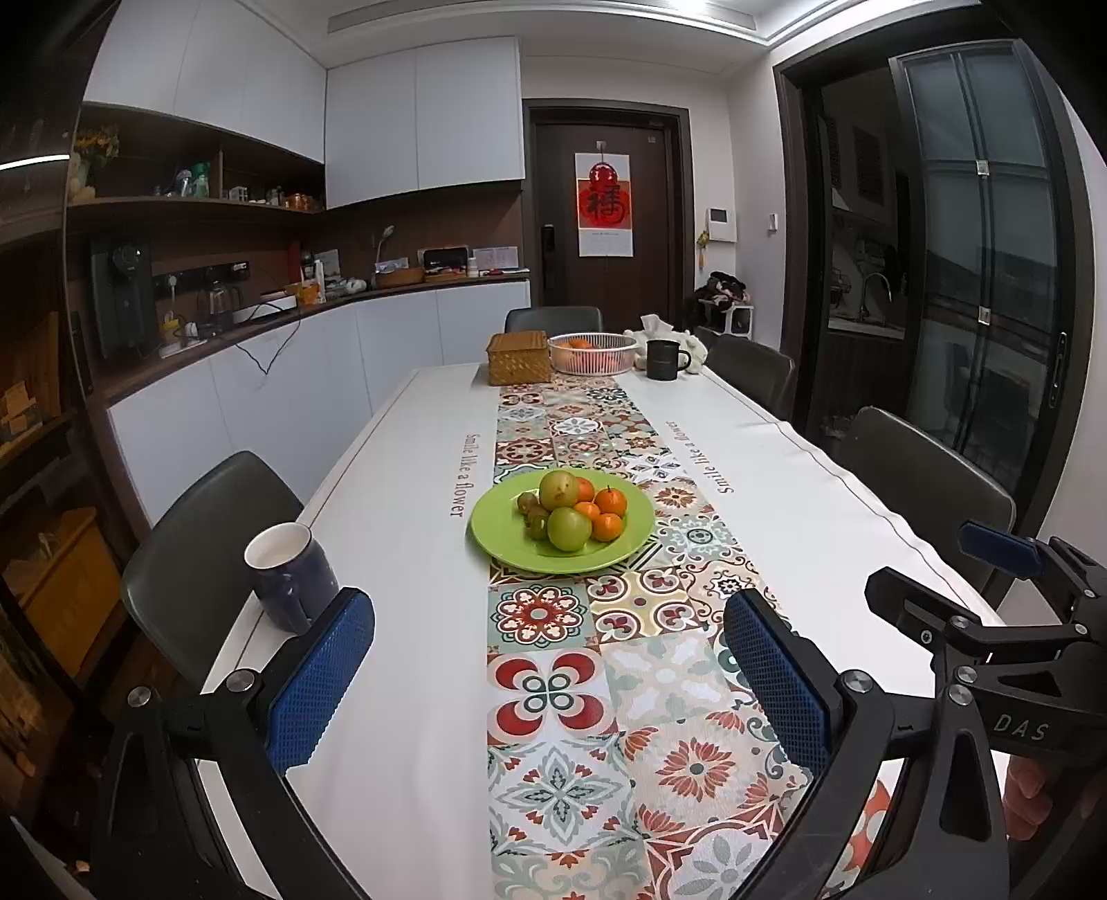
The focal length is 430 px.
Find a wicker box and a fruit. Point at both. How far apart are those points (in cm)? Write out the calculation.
Wicker box: at (517, 354), depth ≈ 103.5 cm
Fruit: at (566, 526), depth ≈ 45.1 cm
Gap across the image ≈ 36.2 cm
Depth gap = 103.5 - 45.1 = 58.4 cm
Distance = √(gap across the image² + depth gap²) = √(36.2² + 58.4²) = 68.7 cm
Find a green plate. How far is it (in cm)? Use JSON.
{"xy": [497, 523], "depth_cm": 51.0}
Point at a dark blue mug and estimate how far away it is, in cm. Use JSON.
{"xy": [294, 579], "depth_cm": 33.8}
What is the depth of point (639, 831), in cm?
20.1
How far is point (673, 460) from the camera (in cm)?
66.4
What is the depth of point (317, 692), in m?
0.075
